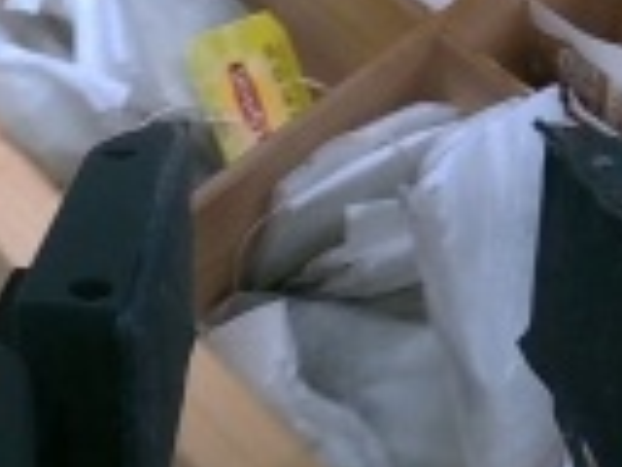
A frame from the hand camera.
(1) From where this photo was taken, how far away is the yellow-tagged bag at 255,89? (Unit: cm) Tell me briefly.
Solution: The yellow-tagged bag at 255,89 appears at a camera distance of 18.3 centimetres.
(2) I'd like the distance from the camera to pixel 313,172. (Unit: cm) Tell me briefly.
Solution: The distance from the camera to pixel 313,172 is 16.5 centimetres.
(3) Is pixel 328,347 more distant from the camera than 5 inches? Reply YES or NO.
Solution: YES.
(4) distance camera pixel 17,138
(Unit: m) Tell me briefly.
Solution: Pixel 17,138 is at a depth of 0.158 metres.
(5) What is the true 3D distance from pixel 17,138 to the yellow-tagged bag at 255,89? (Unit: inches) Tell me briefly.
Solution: A string stretched from pixel 17,138 to the yellow-tagged bag at 255,89 would measure 1.7 inches.
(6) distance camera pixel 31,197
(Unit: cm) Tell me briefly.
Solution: In this image, the depth of pixel 31,197 is roughly 14.9 centimetres.
